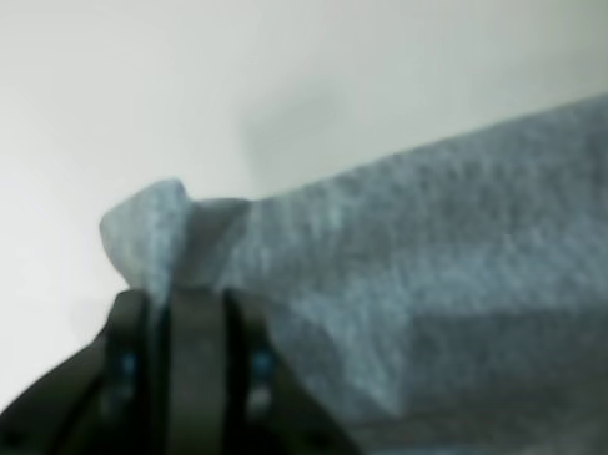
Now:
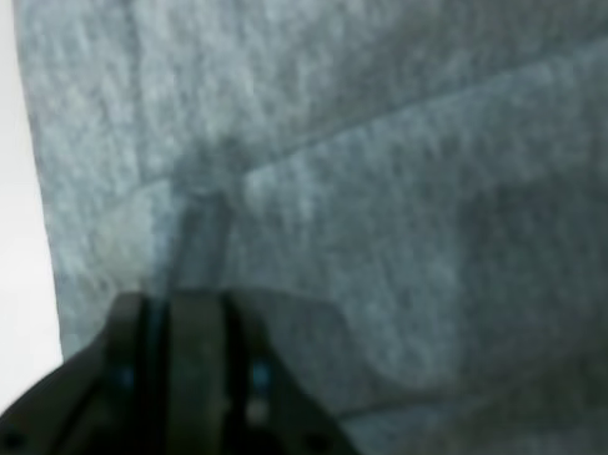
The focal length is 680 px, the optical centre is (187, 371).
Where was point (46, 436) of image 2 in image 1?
on the gripper
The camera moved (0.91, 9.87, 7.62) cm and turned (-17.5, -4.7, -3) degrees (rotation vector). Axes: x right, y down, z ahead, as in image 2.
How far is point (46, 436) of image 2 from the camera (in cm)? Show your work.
Same point in image 1: it moves with the camera, so can't triangulate
Depth by eye ≈ 8.7 cm
